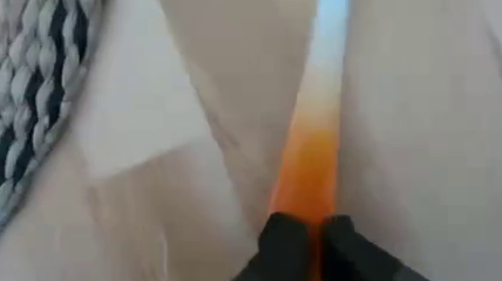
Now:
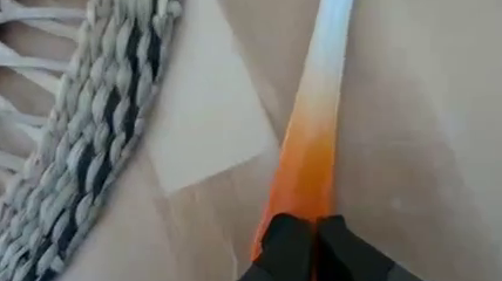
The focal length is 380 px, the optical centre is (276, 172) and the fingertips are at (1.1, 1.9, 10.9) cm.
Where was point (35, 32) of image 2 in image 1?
out of view
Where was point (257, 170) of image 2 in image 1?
[191, 156]
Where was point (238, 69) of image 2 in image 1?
[172, 54]
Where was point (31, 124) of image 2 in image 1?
out of view
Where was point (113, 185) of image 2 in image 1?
[36, 171]
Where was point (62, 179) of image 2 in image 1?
out of view
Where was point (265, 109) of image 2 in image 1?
[199, 95]
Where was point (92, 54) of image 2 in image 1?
[10, 31]
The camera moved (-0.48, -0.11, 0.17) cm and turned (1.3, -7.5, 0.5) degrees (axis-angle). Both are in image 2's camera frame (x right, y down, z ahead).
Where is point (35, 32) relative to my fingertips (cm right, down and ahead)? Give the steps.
Same point in image 1: out of view, so can't triangulate
Depth by eye ~ 11.7 cm
Right of the camera = (x - centre x) * depth / focal length = (35 - 276) * 11.7 / 380 = -7.4 cm
Down from the camera = (y - centre y) * depth / focal length = (32 - 172) * 11.7 / 380 = -4.3 cm
From the fingertips = (right, down, depth) - fingertips = (-7.4, -4.3, 11.7) - (1.1, 1.9, 10.9) = (-8.5, -6.2, 0.8) cm
Between the fingers? no
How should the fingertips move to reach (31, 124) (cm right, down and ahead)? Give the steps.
Same point in image 1: out of view, so can't triangulate
Depth by eye ~ 11.3 cm
Right of the camera = (x - centre x) * depth / focal length = (31 - 276) * 11.3 / 380 = -7.3 cm
Down from the camera = (y - centre y) * depth / focal length = (124 - 172) * 11.3 / 380 = -1.4 cm
From the fingertips = (right, down, depth) - fingertips = (-7.3, -1.4, 11.3) - (1.1, 1.9, 10.9) = (-8.4, -3.3, 0.4) cm
Between the fingers? no
